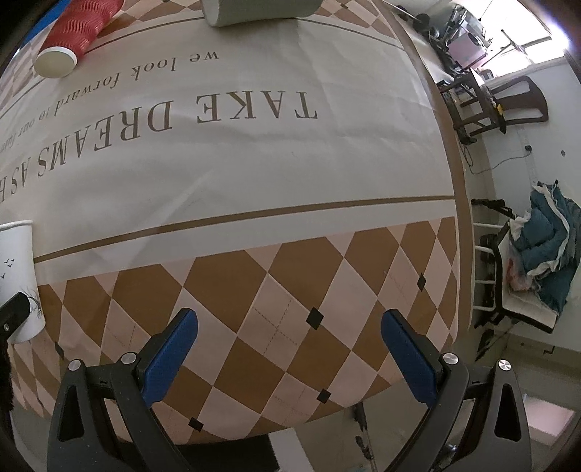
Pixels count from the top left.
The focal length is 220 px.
Prompt: If I'm looking through this camera, how far away is the spot at [173, 340] in millimetres? Format: JSON
Response: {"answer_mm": 83}

Prompt: For this image, determine the depth of the spot at [172, 309]. Measure in millimetres. Format: JSON
Response: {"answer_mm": 140}

Prompt: How far from the camera would you say the spot at [150, 322] is in millimetres? Format: JSON
Response: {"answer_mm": 135}

